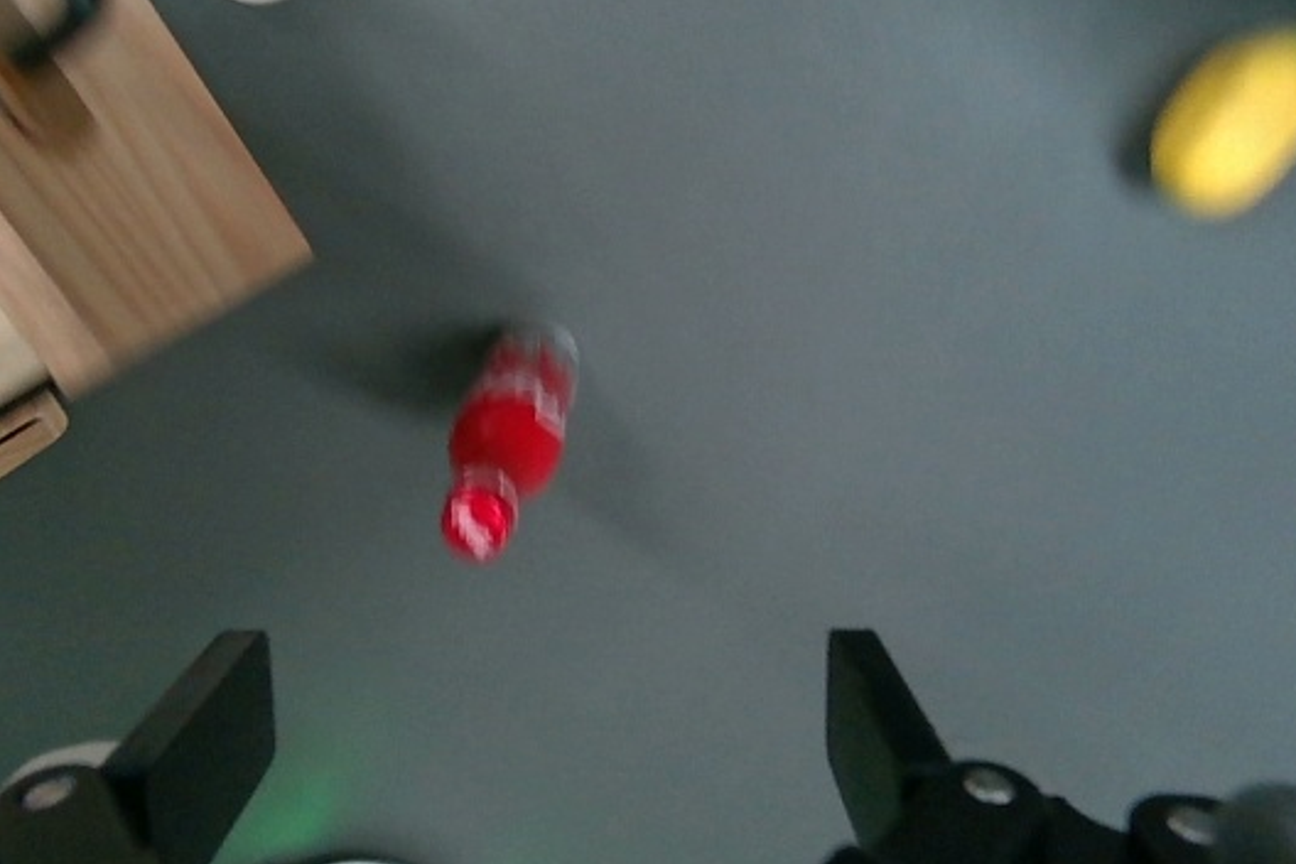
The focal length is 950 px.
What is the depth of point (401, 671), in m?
0.620
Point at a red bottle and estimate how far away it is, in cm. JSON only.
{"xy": [506, 435], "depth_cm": 41.6}
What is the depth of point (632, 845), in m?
0.656
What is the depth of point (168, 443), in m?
0.577
